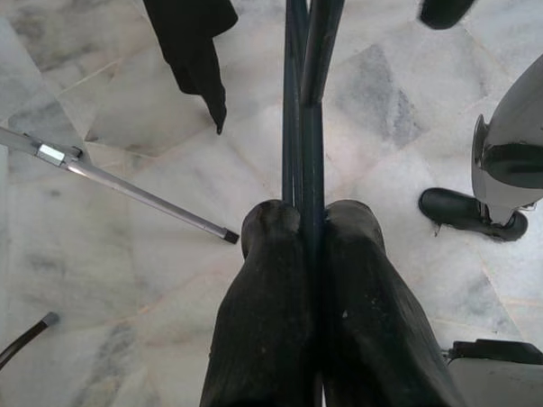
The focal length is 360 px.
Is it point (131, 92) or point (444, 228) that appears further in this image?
point (131, 92)

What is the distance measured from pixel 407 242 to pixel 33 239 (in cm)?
82.7

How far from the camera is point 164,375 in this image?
2.329 ft

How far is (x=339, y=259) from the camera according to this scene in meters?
0.070

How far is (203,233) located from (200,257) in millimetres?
49

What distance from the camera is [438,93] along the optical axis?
0.751m

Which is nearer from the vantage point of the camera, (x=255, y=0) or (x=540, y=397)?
(x=540, y=397)

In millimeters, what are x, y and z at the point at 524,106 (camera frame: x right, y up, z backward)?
(212, 81, -297)

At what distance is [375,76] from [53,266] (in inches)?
32.72

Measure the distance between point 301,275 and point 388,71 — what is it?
0.813 m

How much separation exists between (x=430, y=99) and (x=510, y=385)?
635 mm

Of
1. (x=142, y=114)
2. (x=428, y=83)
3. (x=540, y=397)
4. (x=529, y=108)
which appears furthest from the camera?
(x=142, y=114)

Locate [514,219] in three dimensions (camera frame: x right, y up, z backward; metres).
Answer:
(0.434, -0.028, -0.634)

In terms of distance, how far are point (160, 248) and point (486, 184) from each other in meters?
0.614

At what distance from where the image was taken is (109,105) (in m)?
0.891

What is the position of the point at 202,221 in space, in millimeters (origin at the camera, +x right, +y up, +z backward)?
(-130, -36, -682)

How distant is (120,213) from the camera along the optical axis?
2.670ft

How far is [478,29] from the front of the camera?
2.534 feet

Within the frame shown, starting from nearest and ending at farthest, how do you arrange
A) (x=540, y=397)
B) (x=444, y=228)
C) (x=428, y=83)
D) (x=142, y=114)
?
(x=540, y=397) < (x=444, y=228) < (x=428, y=83) < (x=142, y=114)

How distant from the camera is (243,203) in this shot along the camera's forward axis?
766 mm

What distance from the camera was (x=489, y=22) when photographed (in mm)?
773

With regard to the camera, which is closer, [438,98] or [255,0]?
[438,98]

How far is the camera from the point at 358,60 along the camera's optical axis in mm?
799
